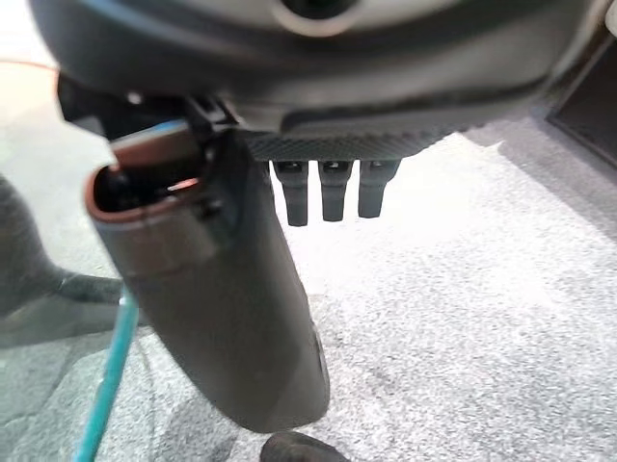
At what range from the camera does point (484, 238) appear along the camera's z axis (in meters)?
0.54

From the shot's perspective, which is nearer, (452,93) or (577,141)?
(452,93)

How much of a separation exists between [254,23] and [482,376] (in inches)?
21.09

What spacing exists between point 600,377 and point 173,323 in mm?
615

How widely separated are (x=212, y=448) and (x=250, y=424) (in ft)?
1.37

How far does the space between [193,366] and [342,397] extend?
1.393 ft

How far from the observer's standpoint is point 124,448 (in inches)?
16.36

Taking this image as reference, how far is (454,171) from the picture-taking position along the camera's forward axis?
615mm

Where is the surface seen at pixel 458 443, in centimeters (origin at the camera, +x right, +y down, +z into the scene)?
(21.1, 28.7, 40.4)

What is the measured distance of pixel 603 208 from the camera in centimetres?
55.5

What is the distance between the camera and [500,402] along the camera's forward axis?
0.42 m

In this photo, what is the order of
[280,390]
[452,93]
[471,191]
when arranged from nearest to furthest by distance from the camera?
1. [452,93]
2. [280,390]
3. [471,191]

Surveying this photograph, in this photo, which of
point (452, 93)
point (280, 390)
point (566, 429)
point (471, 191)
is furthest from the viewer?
point (471, 191)

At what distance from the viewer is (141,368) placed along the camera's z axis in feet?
1.52

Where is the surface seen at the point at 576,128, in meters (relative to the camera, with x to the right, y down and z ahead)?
(0.567, -0.231, 0.611)

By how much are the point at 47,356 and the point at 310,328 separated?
23.71 inches

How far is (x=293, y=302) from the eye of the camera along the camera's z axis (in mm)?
80

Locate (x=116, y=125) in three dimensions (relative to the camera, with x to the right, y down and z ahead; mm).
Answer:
(-36, -21, 54)

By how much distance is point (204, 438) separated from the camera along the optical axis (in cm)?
41.8

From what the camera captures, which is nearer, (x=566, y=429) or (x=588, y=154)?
(x=566, y=429)

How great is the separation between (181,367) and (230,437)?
1.412 feet

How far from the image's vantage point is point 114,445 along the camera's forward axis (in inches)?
16.44
